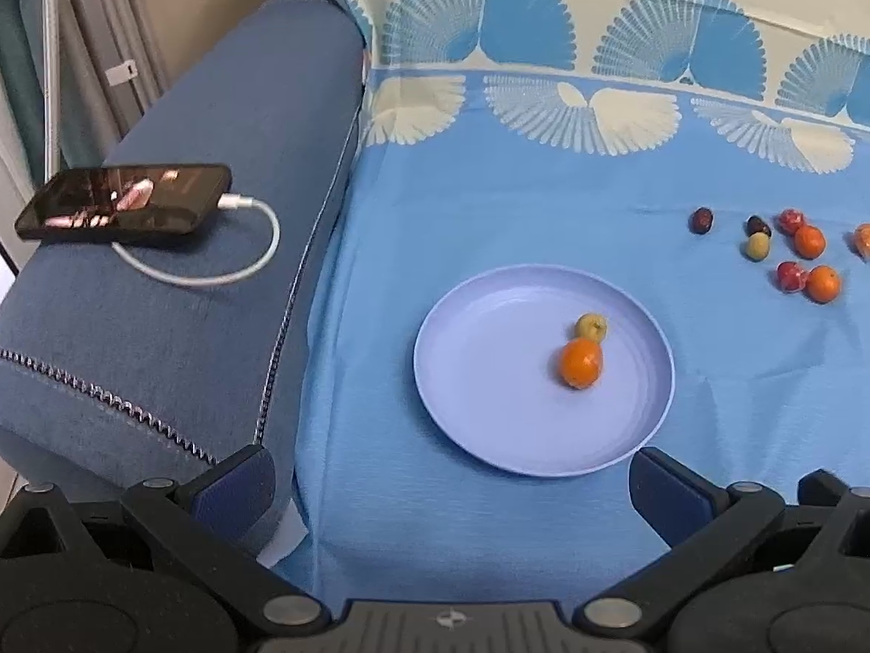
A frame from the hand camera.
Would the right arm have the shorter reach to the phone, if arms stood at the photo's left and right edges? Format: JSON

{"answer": "no"}

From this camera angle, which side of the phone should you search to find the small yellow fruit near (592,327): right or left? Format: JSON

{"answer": "right"}

